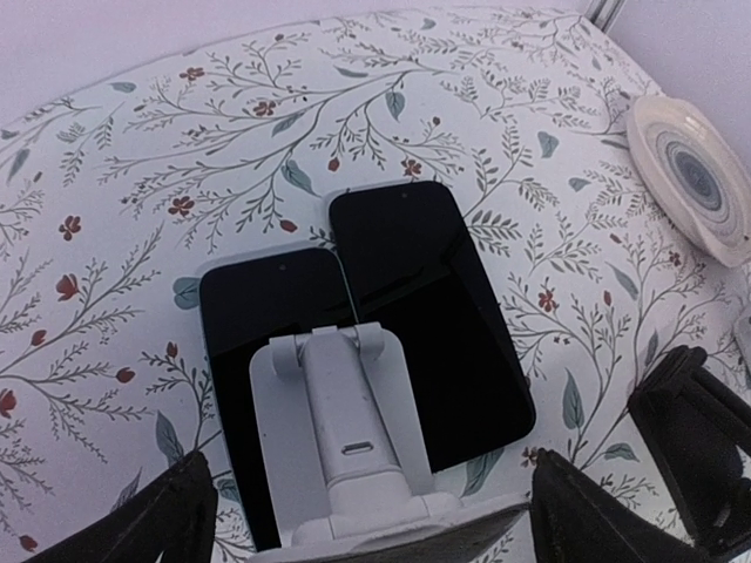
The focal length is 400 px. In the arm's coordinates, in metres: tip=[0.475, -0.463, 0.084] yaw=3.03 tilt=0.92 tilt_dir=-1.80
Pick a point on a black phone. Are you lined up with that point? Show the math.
Black phone: at (415, 275)
Going straight down, the gripper lands at: (373, 478)
Error right in the image ≈ 0.031 m
Error up in the image ≈ 0.094 m
Image right, in the arm's axes = (cos(yaw), sin(yaw)) = (cos(3.03), sin(3.03)) = (-0.994, 0.111)
Image up, in the arm's axes = (-sin(yaw), cos(yaw)) = (-0.111, -0.994)
Move = error right · image right + error up · image up = 0.031 · (-0.994, 0.111) + 0.094 · (-0.111, -0.994) = (-0.041, -0.090) m
New position = tip + move = (0.475, -0.463) + (-0.041, -0.090) = (0.434, -0.553) m
Distance to move = √((-0.041)² + (-0.090)²) = 0.099 m
Lined up (within 0.02 m)? 0.099 ≥ 0.02, so no
